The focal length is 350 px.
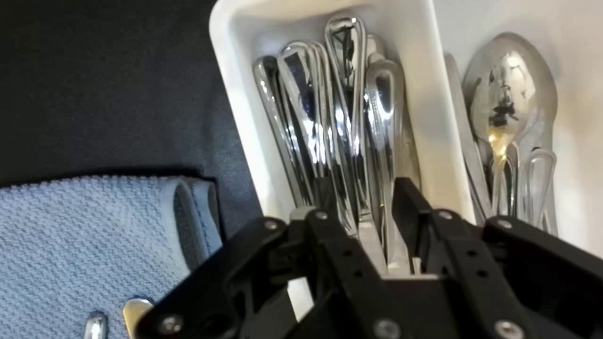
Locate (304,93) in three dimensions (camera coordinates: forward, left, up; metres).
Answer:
(0.187, 0.000, 0.041)

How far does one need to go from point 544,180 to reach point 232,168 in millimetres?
189

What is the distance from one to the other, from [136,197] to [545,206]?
0.239 m

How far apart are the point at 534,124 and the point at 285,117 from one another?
5.62 inches

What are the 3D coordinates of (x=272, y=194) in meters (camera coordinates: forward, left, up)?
(0.169, 0.015, -0.012)

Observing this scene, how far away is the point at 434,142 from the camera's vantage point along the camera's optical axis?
182 mm

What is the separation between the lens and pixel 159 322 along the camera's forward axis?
0.259ft

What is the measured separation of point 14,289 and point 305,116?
0.204m

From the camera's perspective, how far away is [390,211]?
20.7 centimetres

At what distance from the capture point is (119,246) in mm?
203

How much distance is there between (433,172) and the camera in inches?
7.50

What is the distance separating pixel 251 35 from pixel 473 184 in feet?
0.503

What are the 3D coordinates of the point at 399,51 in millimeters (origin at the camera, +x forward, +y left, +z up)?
(188, -52, 65)

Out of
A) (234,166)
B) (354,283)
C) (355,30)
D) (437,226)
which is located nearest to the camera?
(354,283)

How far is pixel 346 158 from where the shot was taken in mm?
199

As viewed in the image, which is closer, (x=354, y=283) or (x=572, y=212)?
(x=354, y=283)

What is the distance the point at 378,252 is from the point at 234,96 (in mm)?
126

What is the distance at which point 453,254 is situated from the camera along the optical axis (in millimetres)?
96

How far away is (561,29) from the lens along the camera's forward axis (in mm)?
195

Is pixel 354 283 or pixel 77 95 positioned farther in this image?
pixel 77 95

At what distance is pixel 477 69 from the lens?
201mm

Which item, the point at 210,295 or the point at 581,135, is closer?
the point at 210,295

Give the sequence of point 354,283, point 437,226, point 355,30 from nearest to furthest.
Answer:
point 354,283, point 437,226, point 355,30
